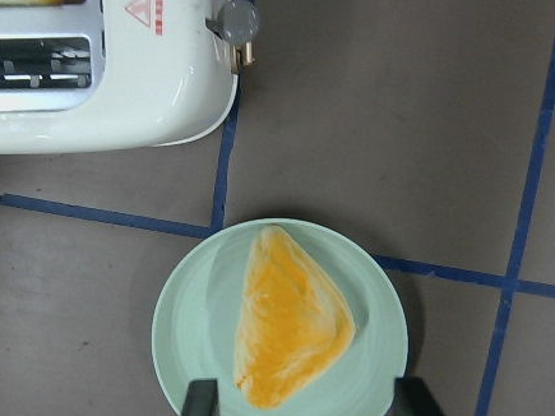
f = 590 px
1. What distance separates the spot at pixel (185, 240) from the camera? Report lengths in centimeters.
47.7 cm
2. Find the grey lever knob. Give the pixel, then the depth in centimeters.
(235, 18), 31.5 cm
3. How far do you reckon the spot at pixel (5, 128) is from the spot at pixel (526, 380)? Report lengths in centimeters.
43.0 cm
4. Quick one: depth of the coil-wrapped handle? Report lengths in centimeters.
Not in frame
